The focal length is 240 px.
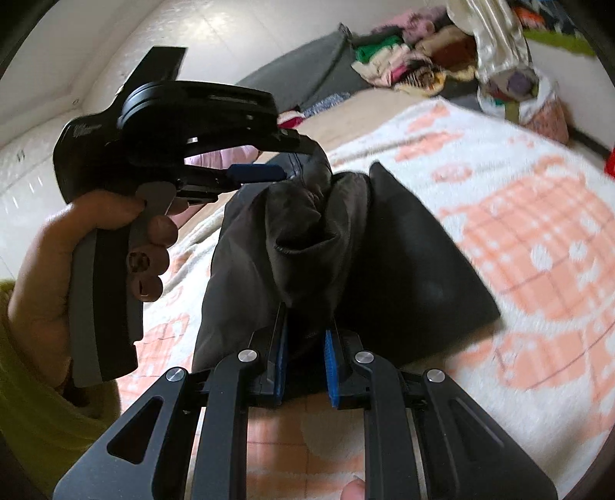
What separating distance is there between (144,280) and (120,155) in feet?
0.21

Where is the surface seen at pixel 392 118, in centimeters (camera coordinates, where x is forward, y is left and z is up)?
(53.7, -23.6, 37.1)

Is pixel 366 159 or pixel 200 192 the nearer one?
pixel 200 192

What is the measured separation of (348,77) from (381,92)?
62.4cm

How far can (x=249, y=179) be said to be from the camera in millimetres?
200

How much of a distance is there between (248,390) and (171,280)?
541mm

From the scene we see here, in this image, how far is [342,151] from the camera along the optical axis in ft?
1.75

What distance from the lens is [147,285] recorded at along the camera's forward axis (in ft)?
0.35

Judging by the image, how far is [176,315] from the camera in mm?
390

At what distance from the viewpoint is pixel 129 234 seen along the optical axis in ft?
0.32

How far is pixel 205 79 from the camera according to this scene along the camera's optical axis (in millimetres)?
1609

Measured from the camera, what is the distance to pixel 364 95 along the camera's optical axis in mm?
1221

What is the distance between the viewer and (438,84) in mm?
957

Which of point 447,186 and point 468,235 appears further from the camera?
point 447,186

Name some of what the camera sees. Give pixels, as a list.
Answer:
- yellow-green sleeve (23,384)

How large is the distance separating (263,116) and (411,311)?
0.486ft

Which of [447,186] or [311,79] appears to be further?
[311,79]

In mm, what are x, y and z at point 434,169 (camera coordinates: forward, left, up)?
(288, -185, 122)
